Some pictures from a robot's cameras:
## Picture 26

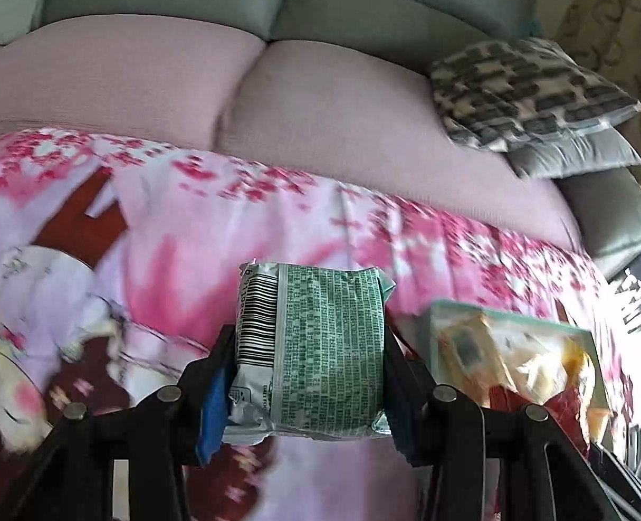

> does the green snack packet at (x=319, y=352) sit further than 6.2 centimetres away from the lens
Yes
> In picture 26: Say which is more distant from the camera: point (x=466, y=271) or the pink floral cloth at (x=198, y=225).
Point (x=466, y=271)
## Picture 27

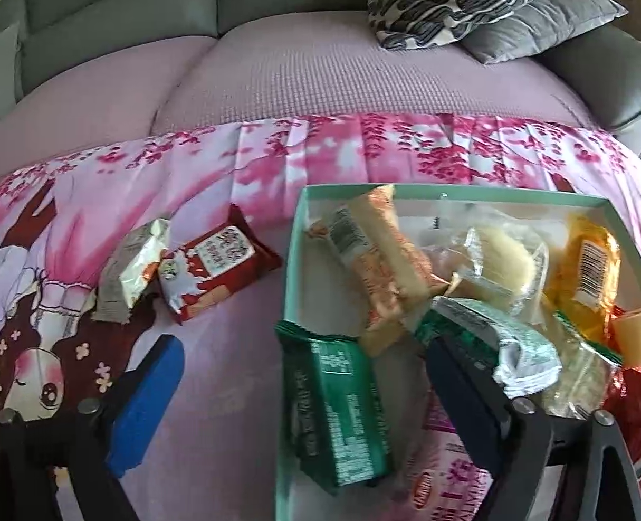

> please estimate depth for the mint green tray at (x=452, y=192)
22.3 centimetres
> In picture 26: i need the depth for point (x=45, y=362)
15.6 centimetres
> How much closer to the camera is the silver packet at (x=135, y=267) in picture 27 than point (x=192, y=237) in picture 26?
7.4 centimetres
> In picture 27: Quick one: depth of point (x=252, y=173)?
27.4 centimetres
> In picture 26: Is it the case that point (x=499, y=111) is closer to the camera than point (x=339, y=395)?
No
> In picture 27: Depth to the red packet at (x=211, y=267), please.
19.3 centimetres
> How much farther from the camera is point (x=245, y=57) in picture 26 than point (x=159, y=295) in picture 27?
38.2 centimetres
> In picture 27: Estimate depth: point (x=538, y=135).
31.1 centimetres
